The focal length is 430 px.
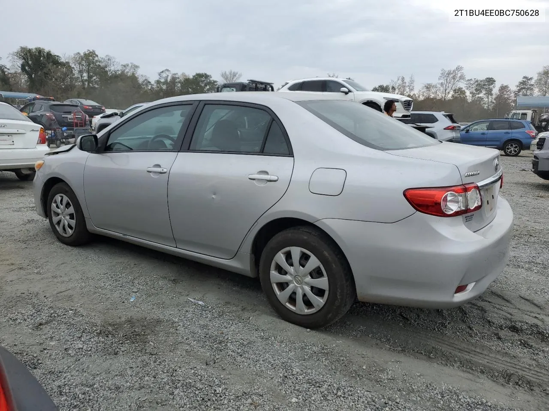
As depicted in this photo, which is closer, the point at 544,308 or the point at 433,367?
the point at 433,367

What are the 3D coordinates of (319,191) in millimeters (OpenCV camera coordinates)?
(278, -86, 2670)

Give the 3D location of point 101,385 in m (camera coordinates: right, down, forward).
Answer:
(-0.93, 0.96, 2.30)

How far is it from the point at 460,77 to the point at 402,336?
68.8 metres

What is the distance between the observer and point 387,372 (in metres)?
2.46

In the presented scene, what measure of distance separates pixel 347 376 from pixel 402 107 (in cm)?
1277

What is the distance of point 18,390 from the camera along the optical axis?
4.34ft

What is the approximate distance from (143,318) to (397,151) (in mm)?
2076

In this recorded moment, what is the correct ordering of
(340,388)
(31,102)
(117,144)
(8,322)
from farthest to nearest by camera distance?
(31,102) → (117,144) → (8,322) → (340,388)

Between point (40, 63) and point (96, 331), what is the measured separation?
6059 cm

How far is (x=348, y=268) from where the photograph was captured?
2.67m

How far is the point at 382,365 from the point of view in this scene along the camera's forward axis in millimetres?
2529

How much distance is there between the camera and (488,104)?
61.0m

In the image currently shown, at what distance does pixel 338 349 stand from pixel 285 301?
0.47 m

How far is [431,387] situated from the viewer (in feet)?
7.61

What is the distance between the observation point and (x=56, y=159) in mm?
4457

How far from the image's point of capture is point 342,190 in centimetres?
260

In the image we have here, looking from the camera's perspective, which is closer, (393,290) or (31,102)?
(393,290)

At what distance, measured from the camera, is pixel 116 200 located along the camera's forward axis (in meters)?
3.85

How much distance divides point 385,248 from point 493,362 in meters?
0.96

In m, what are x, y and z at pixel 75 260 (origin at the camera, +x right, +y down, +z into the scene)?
(-1.90, 0.53, 4.11)

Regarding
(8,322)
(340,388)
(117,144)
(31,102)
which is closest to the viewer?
(340,388)

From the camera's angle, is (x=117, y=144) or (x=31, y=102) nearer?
(x=117, y=144)
